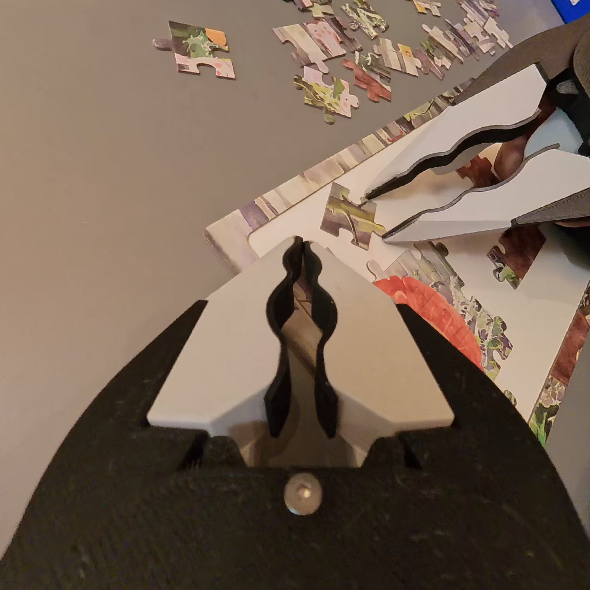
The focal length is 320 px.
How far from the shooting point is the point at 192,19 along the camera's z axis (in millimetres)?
181

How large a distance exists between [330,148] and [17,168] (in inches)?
6.03

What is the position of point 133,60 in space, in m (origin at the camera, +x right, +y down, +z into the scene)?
(-0.081, -0.120, 0.161)

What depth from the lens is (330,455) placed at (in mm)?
147

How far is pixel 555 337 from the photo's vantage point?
22.4 centimetres

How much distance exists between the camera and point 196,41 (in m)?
0.177

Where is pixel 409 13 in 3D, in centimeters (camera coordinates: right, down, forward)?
(10.5, -25.4, 26.9)

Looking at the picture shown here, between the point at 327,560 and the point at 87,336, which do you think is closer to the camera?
the point at 327,560

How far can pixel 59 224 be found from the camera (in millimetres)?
132

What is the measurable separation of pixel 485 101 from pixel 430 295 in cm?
10.7

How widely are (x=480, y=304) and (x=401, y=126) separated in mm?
137

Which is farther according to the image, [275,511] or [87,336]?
[87,336]

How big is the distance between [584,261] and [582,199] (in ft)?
0.559

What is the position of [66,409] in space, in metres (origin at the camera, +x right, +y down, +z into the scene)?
(-0.079, 0.039, 0.119)

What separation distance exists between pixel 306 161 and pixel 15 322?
0.153m

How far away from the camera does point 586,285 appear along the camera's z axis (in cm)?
25.6

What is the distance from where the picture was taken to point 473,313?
7.94 inches

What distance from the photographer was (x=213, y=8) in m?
0.189

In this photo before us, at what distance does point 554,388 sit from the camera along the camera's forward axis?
0.210 metres
